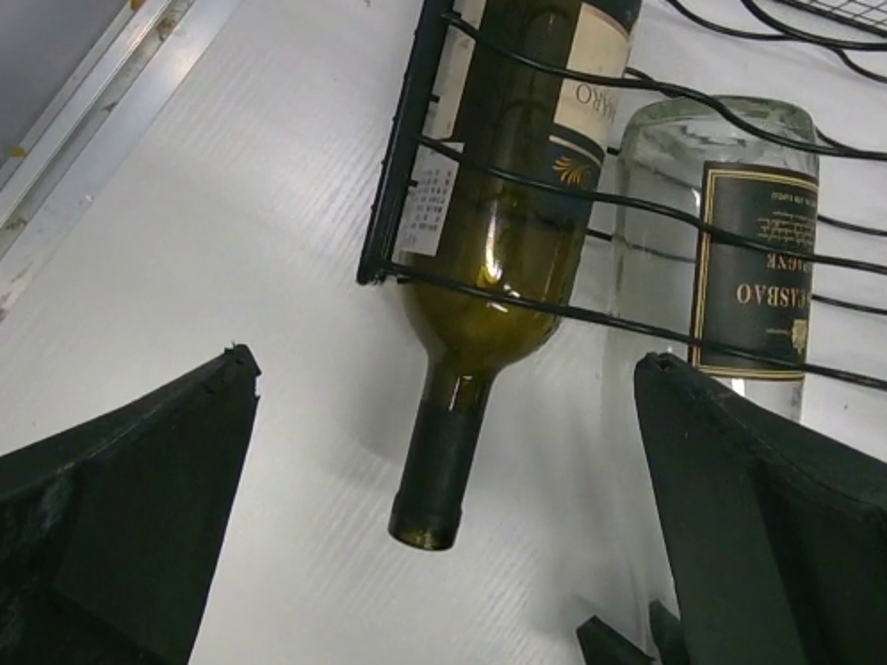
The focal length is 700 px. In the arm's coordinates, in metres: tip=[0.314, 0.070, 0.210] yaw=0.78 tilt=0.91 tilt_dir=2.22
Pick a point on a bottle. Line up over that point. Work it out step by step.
Bottle: at (483, 230)
Spot straight below the gripper: (402, 329)
Gap right in the picture ≈ 0.027 m
Gap up in the picture ≈ 0.040 m
Picture right, in the arm's axes = (cos(yaw), sin(yaw)) = (cos(0.78), sin(0.78)) = (0.711, 0.703)
Picture up, in the arm's axes = (-sin(yaw), cos(yaw)) = (-0.703, 0.711)
Move = gap right × picture right + gap up × picture up = 0.027 × (0.711, 0.703) + 0.040 × (-0.703, 0.711) = (-0.009, 0.047) m
Goal = tip + move = (0.314, 0.070) + (-0.009, 0.047) = (0.305, 0.117) m
Distance to move = √((-0.009)² + 0.047²) = 0.048 m
Lined up to begin with (within 0.02 m)? 0.048 ≥ 0.02, so no
